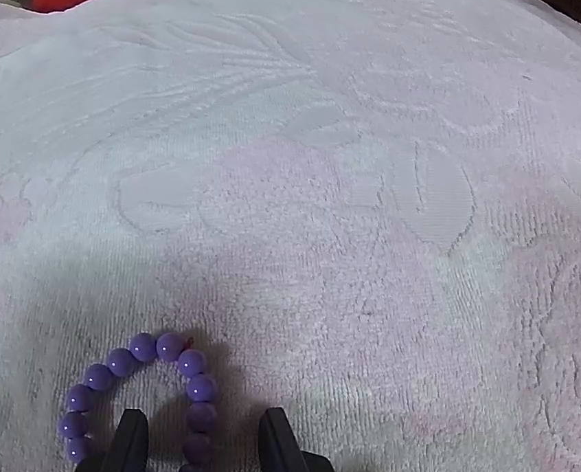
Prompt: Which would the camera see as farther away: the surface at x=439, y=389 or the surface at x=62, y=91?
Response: The surface at x=62, y=91

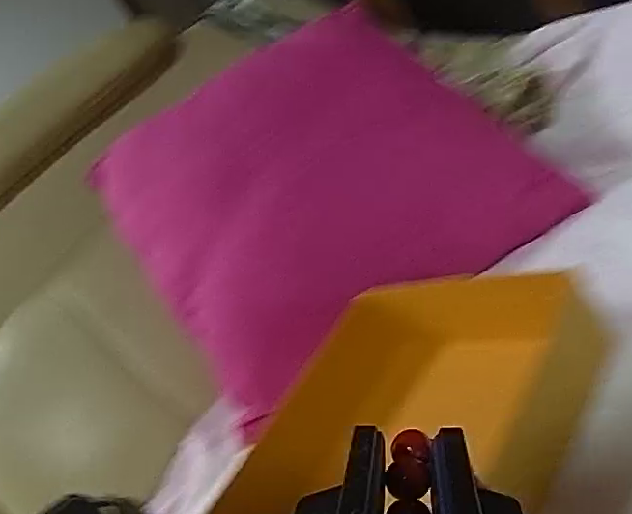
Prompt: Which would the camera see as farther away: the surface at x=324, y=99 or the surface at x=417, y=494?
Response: The surface at x=324, y=99

